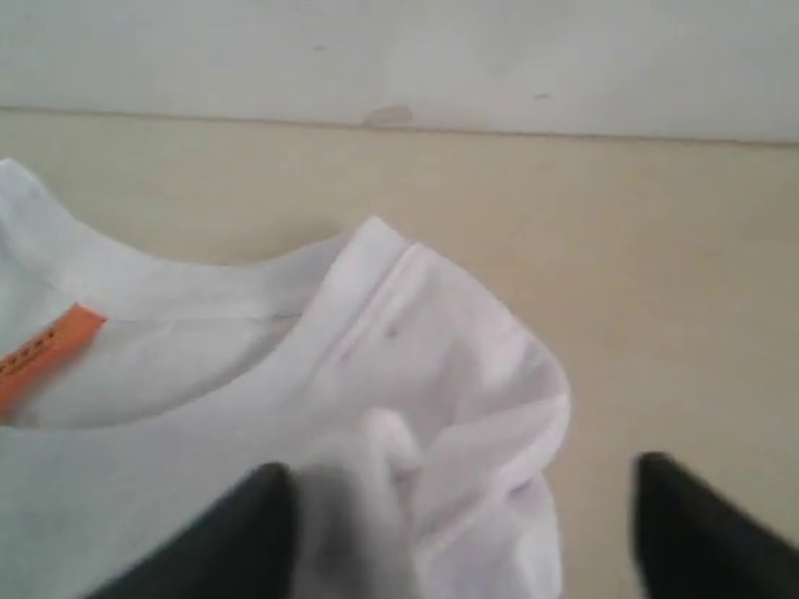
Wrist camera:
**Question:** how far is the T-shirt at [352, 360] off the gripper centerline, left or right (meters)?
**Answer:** Left 0.028 meters

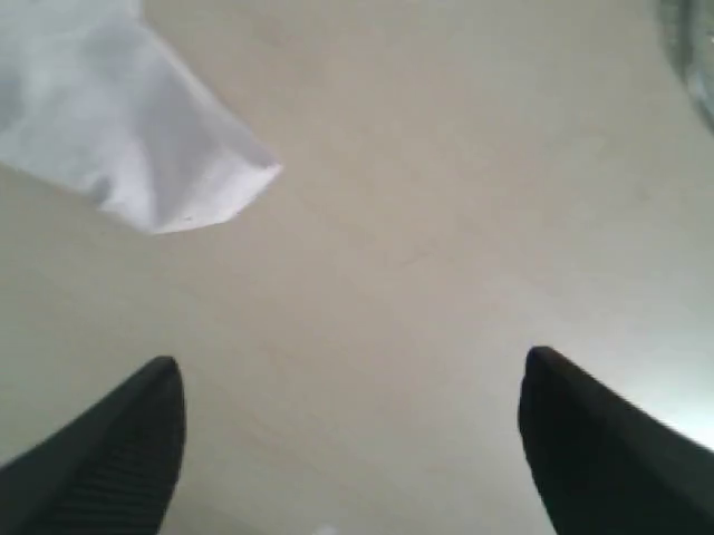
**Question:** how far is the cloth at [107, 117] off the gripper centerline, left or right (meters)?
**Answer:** Left 0.093 meters

